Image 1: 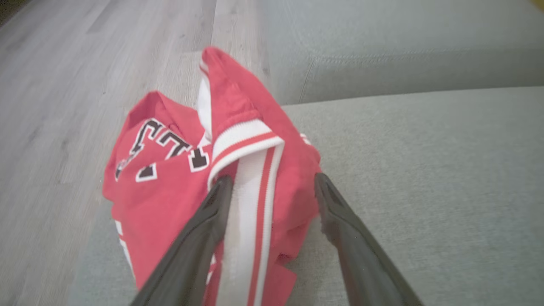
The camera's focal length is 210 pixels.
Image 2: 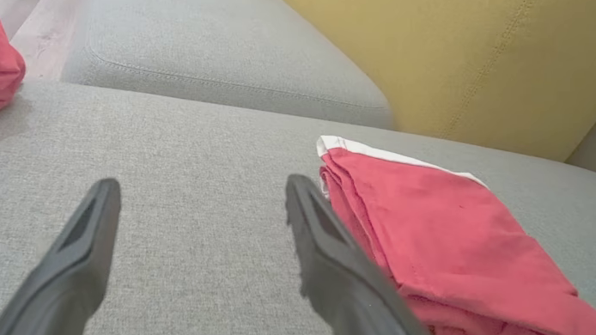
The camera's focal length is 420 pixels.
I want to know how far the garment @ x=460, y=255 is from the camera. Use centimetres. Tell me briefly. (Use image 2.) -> About 28.3 centimeters.
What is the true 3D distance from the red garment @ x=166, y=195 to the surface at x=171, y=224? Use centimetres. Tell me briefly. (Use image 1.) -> Somewhere around 1.9 centimeters.
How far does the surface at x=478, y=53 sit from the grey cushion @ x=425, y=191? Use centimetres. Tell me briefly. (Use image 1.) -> The distance is about 34.9 centimeters.
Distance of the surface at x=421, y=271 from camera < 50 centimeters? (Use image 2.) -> yes
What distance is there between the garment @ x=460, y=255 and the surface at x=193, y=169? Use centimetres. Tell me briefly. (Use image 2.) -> They're about 19.0 centimeters apart.
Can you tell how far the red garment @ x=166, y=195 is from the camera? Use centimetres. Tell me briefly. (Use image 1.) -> It's roughly 12.9 centimeters from the lens.
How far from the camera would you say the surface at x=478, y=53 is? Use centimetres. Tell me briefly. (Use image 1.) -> Depth: 33.8 centimeters.
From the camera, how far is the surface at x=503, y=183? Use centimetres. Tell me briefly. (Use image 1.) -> Depth: 17.3 centimeters.
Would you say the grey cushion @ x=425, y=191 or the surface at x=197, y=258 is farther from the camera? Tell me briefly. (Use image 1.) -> The grey cushion @ x=425, y=191, it's more distant.
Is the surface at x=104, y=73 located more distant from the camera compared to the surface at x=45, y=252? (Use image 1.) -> yes
